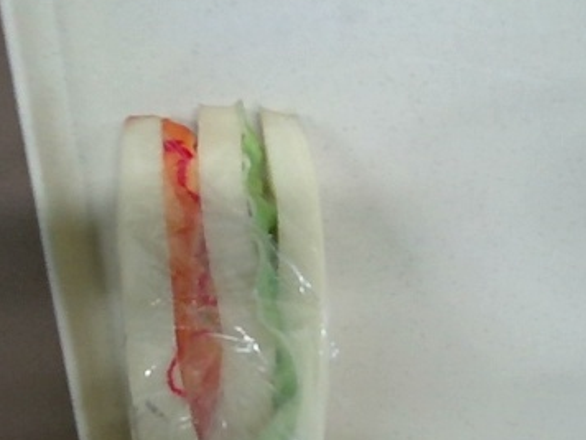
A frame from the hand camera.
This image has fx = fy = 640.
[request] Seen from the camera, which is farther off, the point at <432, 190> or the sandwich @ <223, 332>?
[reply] the point at <432, 190>
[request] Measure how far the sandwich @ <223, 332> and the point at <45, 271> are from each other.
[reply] 89 mm
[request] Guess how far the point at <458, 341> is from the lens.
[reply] 196 mm
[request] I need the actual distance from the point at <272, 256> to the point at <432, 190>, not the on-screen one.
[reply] 66 mm
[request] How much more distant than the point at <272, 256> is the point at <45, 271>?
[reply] 51 mm
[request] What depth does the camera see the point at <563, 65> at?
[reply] 188 mm
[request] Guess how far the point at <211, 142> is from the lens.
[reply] 169 mm
